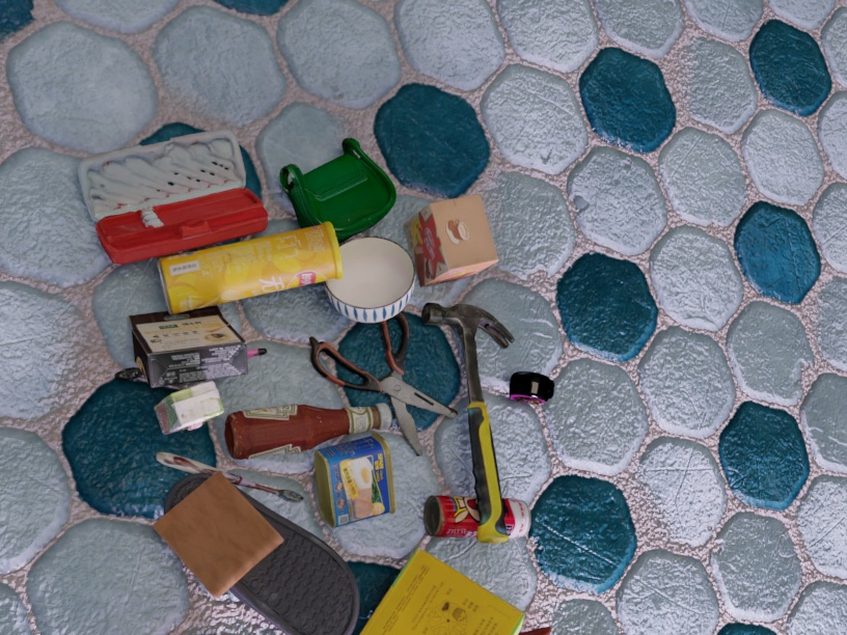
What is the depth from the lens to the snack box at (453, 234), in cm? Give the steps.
Edge pixels: (410, 249), (490, 229)
Physical span across the line of sight: about 10.9 cm
Span in pixels = sqrt((490 - 410)^2 + (249 - 229)^2) = 82 px
Focal length: about 950 px
Distance = focal length * physical span / span in pixels = 950 * 10.9 / 82 = 126.3 cm
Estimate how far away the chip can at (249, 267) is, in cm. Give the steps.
Edge pixels: (162, 286), (339, 247)
Physical span across the line of sight: about 21.8 cm
Span in pixels = sqrt((339 - 162)^2 + (286 - 247)^2) = 181 px
Distance = focal length * physical span / span in pixels = 950 * 21.8 / 181 = 114.4 cm
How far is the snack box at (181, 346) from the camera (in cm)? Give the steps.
Edge pixels: (132, 346), (246, 346)
Physical span across the line of sight: about 13.3 cm
Span in pixels = 246 - 132 = 114 px
Distance = focal length * physical span / span in pixels = 950 * 13.3 / 114 = 110.8 cm
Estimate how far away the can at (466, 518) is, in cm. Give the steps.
Edge pixels: (423, 516), (530, 517)
Physical span across the line of sight: about 14.0 cm
Span in pixels = sqrt((530 - 423)^2 + (517 - 516)^2) = 107 px
Distance = focal length * physical span / span in pixels = 950 * 14.0 / 107 = 124.3 cm
